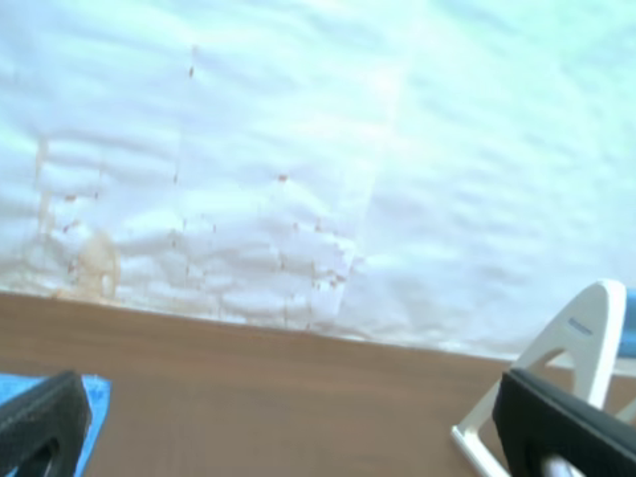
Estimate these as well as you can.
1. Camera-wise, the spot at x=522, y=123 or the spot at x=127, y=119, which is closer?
spot at x=127, y=119
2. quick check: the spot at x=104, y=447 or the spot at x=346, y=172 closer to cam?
spot at x=104, y=447
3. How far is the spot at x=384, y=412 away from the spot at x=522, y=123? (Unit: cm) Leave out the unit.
49.5
